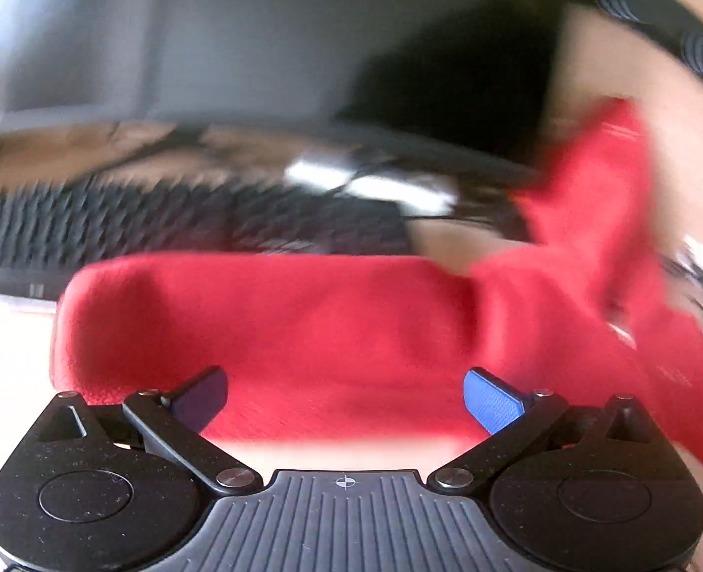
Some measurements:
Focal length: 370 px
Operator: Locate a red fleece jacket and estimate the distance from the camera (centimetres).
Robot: column 591, row 270, 25.1 centimeters
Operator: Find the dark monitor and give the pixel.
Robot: column 254, row 42
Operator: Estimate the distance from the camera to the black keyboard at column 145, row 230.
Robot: roughly 22.9 centimeters
